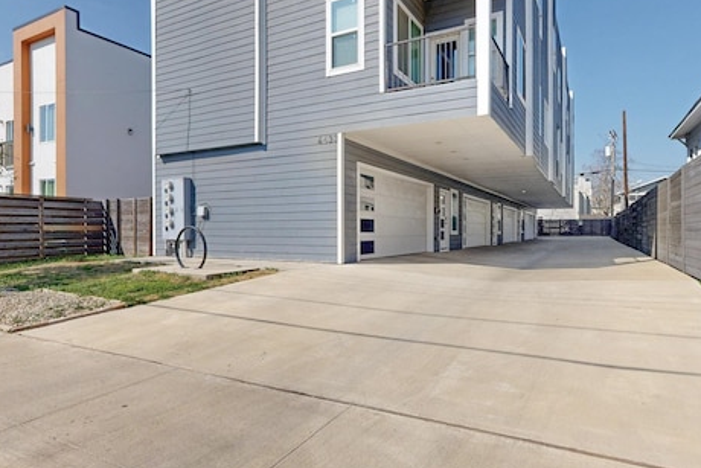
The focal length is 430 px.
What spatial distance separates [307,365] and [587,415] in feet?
7.20

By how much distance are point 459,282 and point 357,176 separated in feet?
12.0

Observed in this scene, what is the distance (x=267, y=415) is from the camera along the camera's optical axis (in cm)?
287

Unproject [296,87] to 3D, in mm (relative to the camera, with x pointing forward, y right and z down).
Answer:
(9773, -1208, -3333)

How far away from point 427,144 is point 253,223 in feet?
15.1

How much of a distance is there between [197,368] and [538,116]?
42.4 feet

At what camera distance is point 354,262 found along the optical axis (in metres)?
9.60

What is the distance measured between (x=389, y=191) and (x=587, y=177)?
55150 millimetres

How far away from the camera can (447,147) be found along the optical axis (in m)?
10.5

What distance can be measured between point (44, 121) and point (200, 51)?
1030cm

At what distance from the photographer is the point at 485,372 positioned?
3.46 meters

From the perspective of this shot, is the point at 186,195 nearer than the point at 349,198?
No

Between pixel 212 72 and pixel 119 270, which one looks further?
pixel 212 72

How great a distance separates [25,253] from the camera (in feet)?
38.0

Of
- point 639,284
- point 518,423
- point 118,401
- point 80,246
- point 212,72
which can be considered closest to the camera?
point 518,423

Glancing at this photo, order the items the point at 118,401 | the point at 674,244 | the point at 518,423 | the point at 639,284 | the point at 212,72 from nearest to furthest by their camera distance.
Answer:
the point at 518,423
the point at 118,401
the point at 639,284
the point at 674,244
the point at 212,72

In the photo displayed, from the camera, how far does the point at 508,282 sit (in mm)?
7723

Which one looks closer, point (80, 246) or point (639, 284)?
point (639, 284)

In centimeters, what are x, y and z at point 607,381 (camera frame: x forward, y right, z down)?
(318, 197, 113)

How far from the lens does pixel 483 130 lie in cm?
870

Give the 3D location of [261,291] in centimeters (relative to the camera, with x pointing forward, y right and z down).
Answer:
(669, -136, 89)

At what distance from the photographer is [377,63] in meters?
8.67

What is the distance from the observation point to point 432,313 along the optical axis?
5.39 meters
